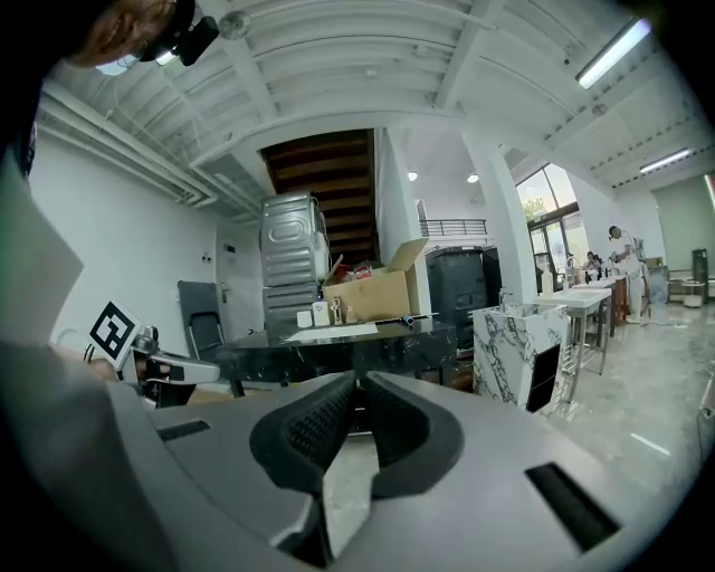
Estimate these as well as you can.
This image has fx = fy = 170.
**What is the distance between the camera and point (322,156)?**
about 1.757 m

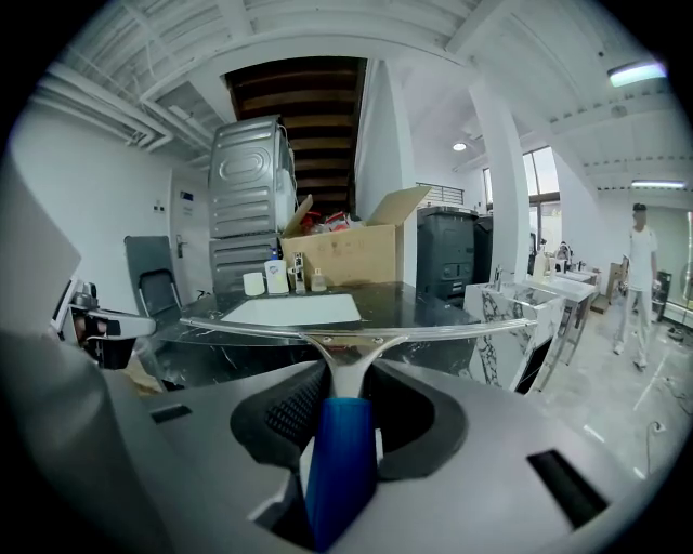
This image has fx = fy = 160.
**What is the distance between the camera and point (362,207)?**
about 2.192 m

